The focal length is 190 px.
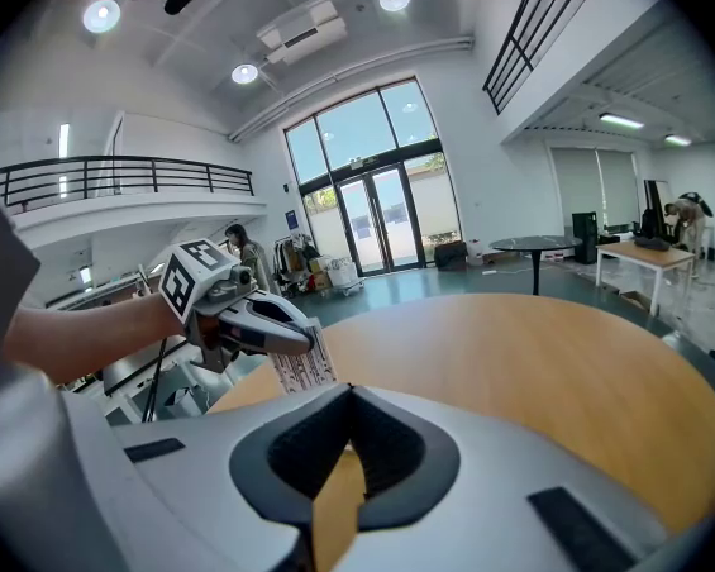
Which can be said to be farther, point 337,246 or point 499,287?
point 337,246

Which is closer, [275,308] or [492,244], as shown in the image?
[275,308]

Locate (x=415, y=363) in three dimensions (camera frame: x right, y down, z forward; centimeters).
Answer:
(11.8, 15.6, 35.8)

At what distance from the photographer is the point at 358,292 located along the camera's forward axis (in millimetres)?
3708

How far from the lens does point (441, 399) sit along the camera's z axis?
258 mm

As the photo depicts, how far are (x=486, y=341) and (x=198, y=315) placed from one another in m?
0.49

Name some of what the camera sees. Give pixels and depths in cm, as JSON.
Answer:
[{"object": "table top shows", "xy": [486, 376], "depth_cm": 26.5}]

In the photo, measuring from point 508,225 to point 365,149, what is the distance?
3.43 meters

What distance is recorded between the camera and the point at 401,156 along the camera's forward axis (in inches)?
141.18

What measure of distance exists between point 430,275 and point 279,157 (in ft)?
14.92

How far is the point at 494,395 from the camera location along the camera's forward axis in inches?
8.91

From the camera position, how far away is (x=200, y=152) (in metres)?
3.02

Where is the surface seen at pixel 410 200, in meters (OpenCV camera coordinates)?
(1.149, -1.851, 3.865)

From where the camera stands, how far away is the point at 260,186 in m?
4.40

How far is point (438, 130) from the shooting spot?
3.05 meters

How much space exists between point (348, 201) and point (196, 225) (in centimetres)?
380.1

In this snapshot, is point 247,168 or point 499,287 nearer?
point 499,287

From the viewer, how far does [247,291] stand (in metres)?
0.23
